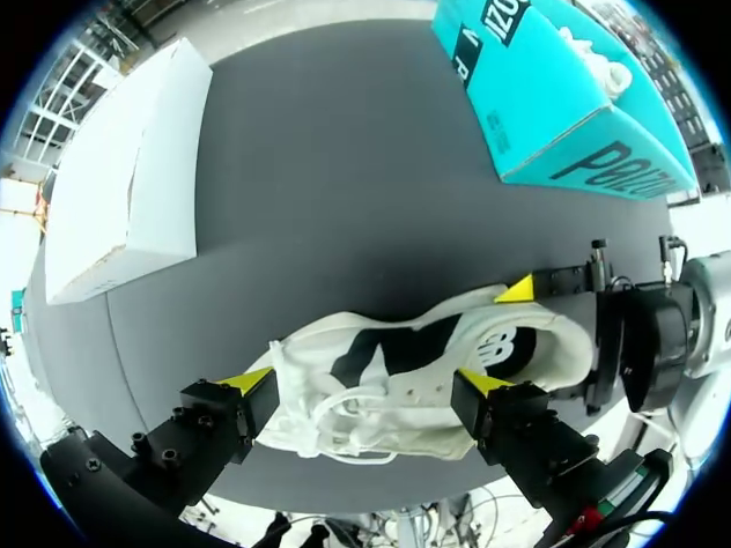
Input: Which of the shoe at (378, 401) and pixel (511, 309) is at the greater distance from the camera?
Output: pixel (511, 309)
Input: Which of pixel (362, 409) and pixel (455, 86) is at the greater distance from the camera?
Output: pixel (455, 86)
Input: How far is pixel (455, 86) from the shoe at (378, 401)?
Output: 12.8 inches
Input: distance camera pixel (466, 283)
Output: 8.4 inches
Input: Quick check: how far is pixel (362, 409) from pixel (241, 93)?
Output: 14.0 inches
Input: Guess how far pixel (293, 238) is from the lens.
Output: 8.5 inches
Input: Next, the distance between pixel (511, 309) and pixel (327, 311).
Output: 6.0 inches
